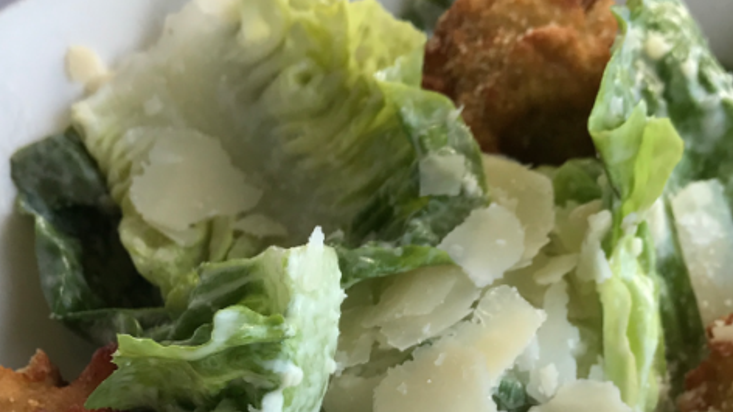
The photo places point (393, 55) at a depth of 341 millimetres.
The crisp green lettuce at (275, 125) has a depth from the camera of 332 millimetres.
The range from the camera to point (584, 328) is 309 millimetres.
The distance from the camera to point (528, 16) is 338 millimetres.
A straight line from the crisp green lettuce at (275, 125) to point (58, 171) would be 41 millimetres long.
The estimated distance from point (528, 16) to point (393, 55) is 27 millimetres.
